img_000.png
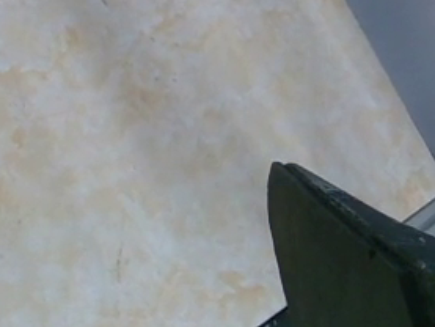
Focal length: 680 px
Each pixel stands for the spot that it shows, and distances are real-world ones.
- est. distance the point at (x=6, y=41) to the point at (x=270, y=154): 0.281 meters.
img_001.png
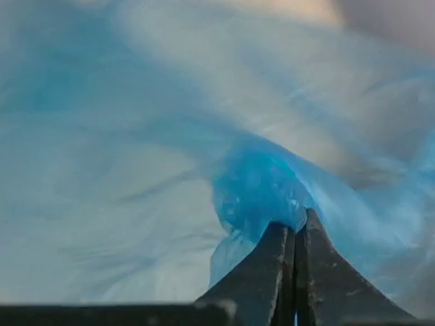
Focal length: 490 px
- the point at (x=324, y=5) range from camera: 0.754 meters.
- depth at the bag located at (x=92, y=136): 0.453 meters.
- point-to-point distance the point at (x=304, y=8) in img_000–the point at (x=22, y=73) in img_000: 0.398 meters.
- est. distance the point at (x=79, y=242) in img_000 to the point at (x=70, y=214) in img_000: 0.022 meters.
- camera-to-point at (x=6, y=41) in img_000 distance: 0.506 meters.
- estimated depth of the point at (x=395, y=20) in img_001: 0.769 meters.
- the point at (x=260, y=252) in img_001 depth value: 0.103 meters.
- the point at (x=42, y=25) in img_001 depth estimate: 0.445 meters.
